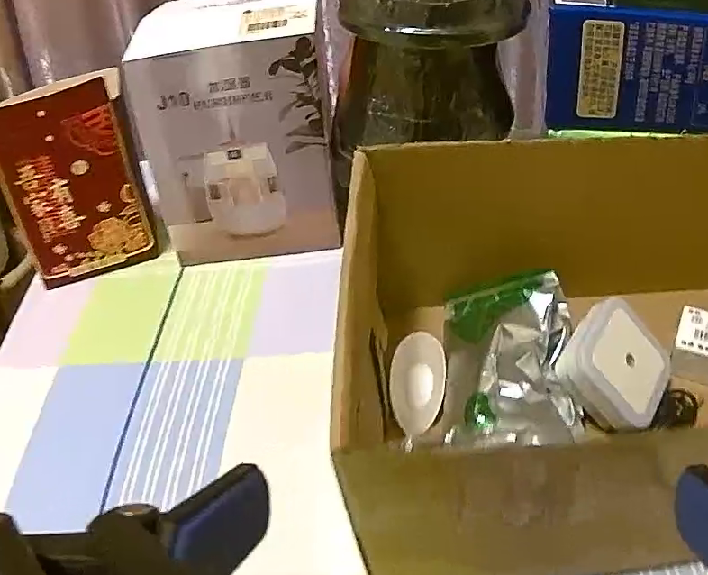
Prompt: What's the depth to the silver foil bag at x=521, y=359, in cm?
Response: 37 cm

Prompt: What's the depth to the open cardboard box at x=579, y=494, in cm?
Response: 24 cm

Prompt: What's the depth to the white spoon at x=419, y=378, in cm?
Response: 40 cm

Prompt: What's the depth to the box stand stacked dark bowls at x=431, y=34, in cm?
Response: 38 cm

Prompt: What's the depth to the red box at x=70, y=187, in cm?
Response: 47 cm

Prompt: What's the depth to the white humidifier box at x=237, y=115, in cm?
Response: 45 cm

